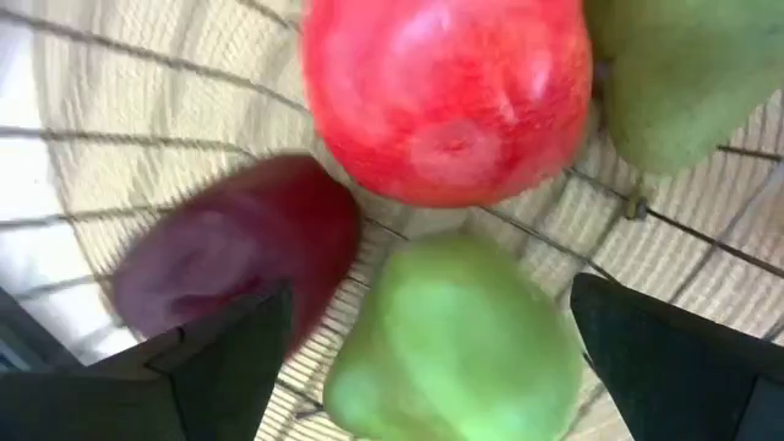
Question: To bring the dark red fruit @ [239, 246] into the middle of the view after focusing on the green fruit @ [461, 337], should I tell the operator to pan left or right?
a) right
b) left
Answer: b) left

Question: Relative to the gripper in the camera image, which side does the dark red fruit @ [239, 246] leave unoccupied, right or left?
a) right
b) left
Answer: a) right

